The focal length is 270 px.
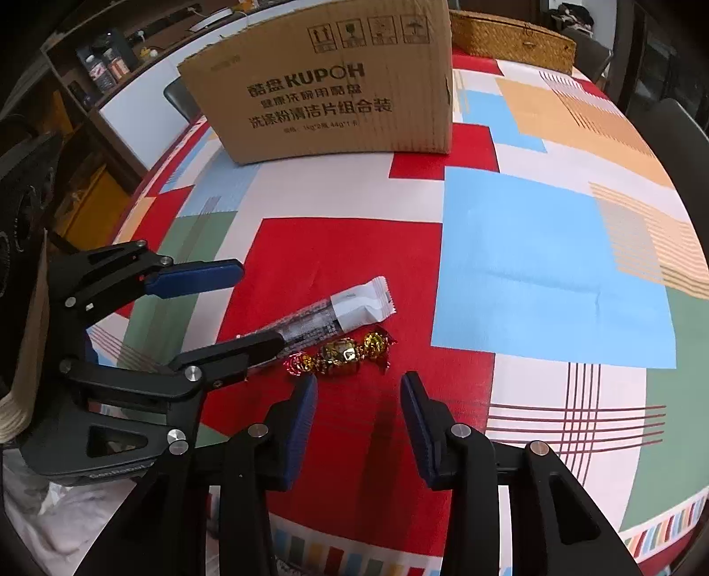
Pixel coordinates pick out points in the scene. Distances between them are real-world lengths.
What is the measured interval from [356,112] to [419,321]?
0.173m

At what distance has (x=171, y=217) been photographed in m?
0.279

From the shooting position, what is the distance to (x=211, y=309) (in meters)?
0.199

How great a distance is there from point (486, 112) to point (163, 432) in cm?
38.1

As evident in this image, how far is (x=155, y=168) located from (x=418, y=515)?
605 mm

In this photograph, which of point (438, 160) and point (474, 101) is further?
point (474, 101)

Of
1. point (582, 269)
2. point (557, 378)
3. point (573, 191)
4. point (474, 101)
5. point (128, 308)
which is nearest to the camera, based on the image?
point (557, 378)

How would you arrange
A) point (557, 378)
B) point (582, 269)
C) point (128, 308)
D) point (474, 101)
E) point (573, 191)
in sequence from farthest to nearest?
1. point (474, 101)
2. point (128, 308)
3. point (573, 191)
4. point (582, 269)
5. point (557, 378)

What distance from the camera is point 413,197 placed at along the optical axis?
20.2cm

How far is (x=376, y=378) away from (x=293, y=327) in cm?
5.7

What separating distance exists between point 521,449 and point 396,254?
0.142m

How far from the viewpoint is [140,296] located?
117 mm

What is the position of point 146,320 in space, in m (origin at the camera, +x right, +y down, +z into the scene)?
(-0.208, 0.028, 0.215)

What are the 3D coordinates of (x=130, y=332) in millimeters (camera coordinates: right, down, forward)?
(-237, 42, 215)

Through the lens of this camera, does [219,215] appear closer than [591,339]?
No

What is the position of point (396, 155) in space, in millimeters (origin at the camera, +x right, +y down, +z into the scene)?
(38, -122, 229)

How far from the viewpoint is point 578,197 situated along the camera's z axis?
0.567 ft

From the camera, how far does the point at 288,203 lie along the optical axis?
0.230 meters

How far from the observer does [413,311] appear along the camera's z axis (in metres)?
0.163

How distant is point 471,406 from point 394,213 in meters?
0.143

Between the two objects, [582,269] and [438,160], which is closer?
[582,269]

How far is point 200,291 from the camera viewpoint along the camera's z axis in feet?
0.457

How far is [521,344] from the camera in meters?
0.138
